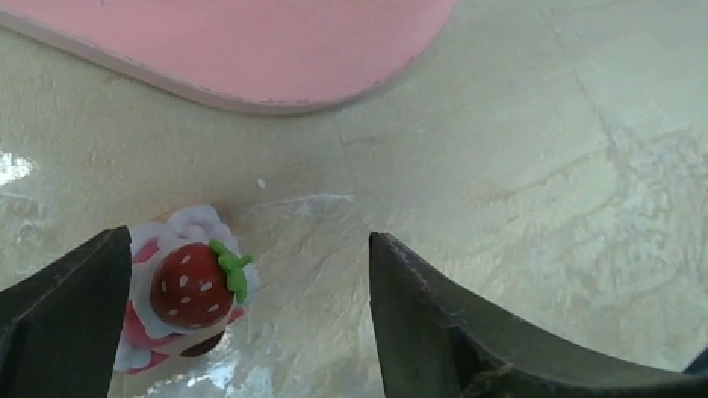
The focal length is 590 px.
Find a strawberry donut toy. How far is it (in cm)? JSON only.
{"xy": [191, 286], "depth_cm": 14.1}
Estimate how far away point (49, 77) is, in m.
0.20
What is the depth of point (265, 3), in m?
0.20
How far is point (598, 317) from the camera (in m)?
0.28
